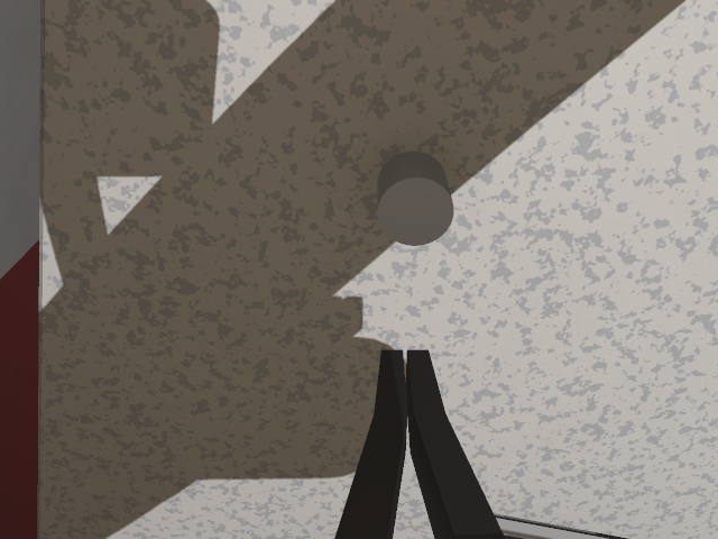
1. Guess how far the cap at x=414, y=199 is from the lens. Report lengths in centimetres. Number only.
15.4
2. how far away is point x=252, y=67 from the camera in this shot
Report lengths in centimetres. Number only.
15.5
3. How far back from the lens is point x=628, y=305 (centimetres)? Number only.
19.5
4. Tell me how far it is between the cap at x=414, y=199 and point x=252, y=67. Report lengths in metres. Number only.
0.056
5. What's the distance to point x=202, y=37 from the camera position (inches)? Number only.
6.0
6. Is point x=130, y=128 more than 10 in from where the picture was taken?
no
